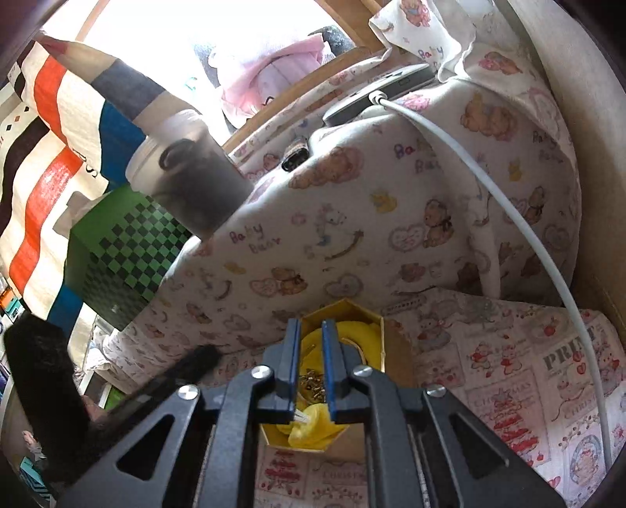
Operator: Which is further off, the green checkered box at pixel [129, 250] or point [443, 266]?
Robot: green checkered box at pixel [129, 250]
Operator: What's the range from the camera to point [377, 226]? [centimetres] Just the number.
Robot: 15.7
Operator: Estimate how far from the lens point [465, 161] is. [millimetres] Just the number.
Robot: 73
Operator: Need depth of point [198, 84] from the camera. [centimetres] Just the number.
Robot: 48.4
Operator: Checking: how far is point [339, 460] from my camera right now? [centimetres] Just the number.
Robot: 11.9
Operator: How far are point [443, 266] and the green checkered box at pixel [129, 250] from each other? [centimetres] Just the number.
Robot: 32.7
